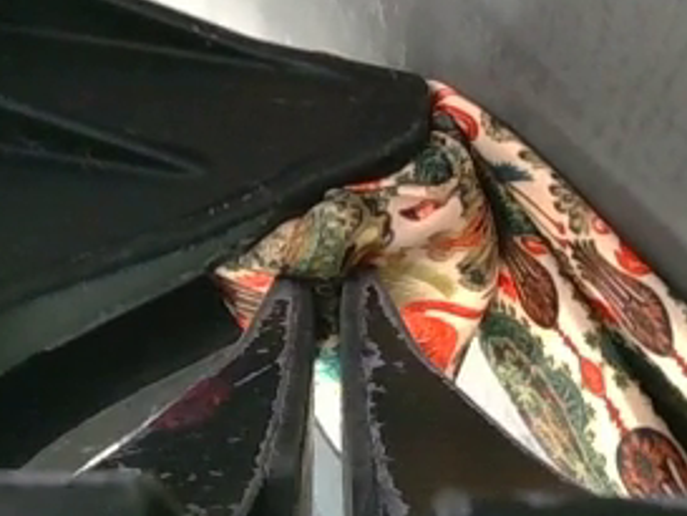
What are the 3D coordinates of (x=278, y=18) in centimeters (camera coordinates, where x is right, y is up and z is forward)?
(-1.3, 4.8, 19.3)

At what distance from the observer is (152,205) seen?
132 mm

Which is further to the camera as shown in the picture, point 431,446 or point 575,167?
point 575,167

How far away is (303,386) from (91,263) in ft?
0.123

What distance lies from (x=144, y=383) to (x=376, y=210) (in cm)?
4.9

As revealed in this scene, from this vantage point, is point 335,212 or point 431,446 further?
point 335,212

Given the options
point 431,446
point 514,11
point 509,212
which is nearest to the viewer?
point 431,446

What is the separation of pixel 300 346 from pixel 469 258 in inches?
1.63

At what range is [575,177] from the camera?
0.131 meters

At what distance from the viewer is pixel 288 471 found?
8.0 centimetres

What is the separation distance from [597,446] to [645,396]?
0.038 feet

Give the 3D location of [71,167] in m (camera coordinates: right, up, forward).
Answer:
(-0.037, 0.013, 0.135)

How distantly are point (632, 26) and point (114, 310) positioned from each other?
2.94 inches

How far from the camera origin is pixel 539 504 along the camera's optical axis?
3.5 centimetres

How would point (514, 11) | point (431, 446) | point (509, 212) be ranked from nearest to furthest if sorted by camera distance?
1. point (431, 446)
2. point (514, 11)
3. point (509, 212)

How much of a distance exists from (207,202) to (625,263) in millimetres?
55

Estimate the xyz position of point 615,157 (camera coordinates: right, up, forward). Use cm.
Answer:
(3.4, 1.3, 12.2)

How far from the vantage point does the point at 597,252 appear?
0.427 ft

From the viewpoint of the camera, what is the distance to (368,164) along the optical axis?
0.136 metres

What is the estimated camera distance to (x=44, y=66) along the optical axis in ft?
0.464

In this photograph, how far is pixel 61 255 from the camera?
0.126 meters

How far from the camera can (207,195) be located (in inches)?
5.21
